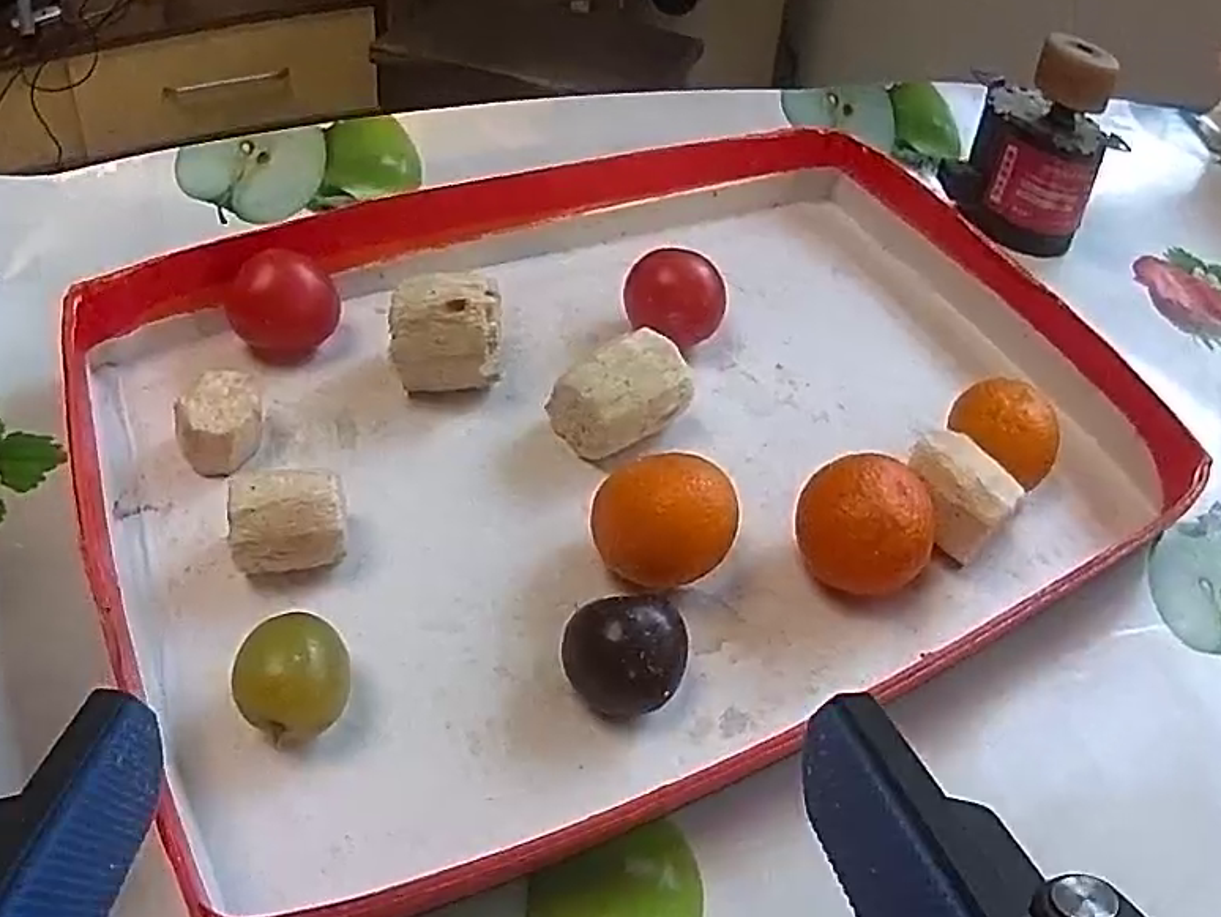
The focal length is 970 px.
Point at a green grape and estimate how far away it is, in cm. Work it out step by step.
Location: (289, 668)
Endpoints: (249, 634), (335, 720)
Size in the image = sqrt((335 - 249)^2 + (720 - 634)^2) = 122 px
Actual size ≈ 2.6 cm
Depth = focal length * actual size / size in the image = 970 * 2.6 / 122 = 20.7 cm
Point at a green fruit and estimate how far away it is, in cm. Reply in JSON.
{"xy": [630, 897], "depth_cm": 18.3}
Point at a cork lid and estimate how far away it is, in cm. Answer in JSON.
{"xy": [1078, 78], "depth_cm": 30.7}
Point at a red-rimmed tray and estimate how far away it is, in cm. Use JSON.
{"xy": [464, 769], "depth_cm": 20.2}
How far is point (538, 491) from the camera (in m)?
0.258
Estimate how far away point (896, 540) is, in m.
0.216
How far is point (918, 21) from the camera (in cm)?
167.5
